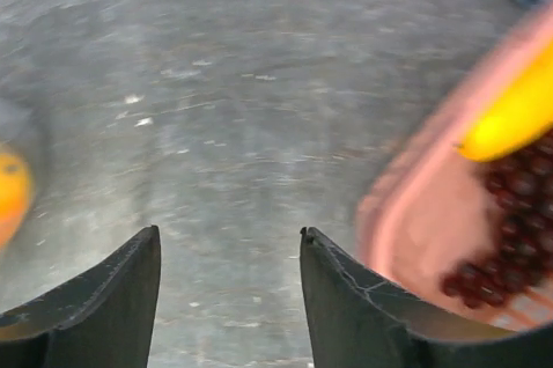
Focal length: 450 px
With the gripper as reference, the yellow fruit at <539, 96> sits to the right.
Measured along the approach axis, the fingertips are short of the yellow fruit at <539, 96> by 18.4 cm.
